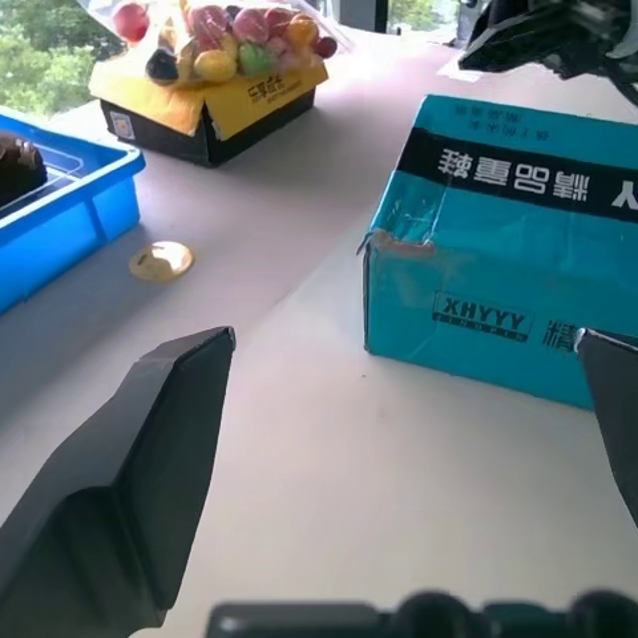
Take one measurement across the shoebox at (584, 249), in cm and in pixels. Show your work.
Physical size ≈ 16.2 cm
Endpoints: (561, 402), (604, 121)
Apparent size = √((604 - 561)² + (402 - 121)²) = 284 px
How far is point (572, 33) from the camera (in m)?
0.30
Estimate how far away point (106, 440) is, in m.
0.07
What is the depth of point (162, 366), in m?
0.08
